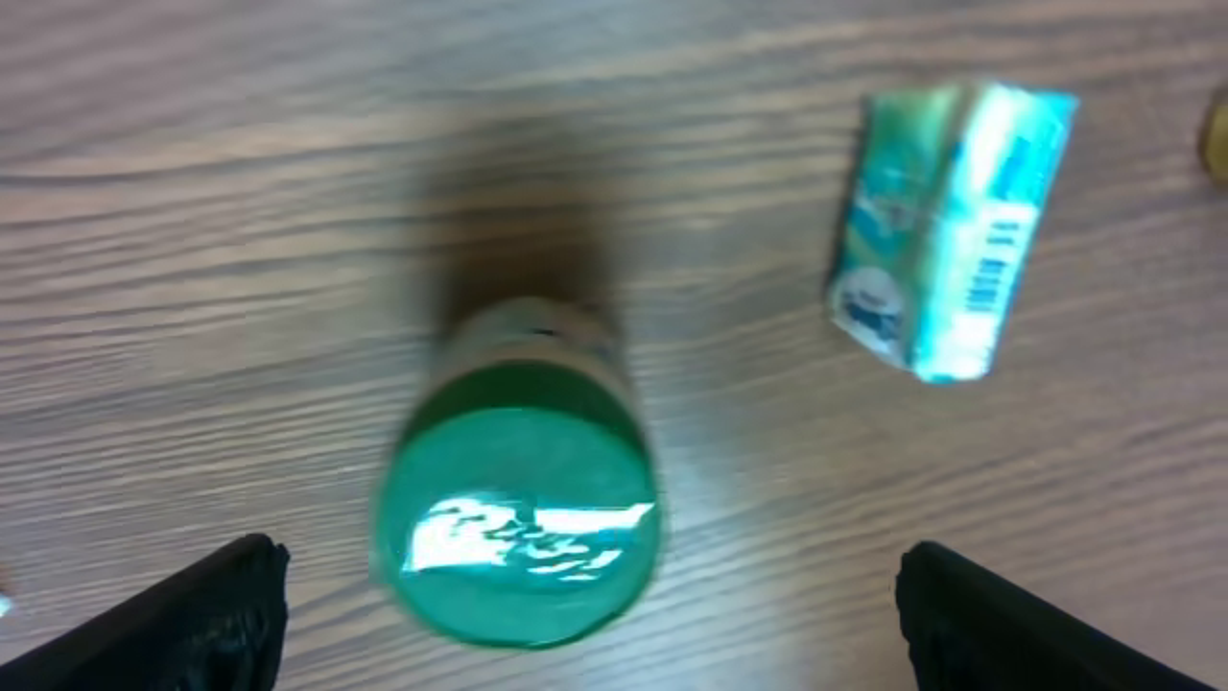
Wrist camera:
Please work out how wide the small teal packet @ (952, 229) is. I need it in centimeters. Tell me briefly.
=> Measured across, the small teal packet @ (952, 229) comes to 5.3 cm.
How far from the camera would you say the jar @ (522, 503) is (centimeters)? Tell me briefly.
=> The estimated depth of the jar @ (522, 503) from the camera is 11.9 cm.
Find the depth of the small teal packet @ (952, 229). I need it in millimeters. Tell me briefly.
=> The small teal packet @ (952, 229) appears at a camera distance of 157 mm.
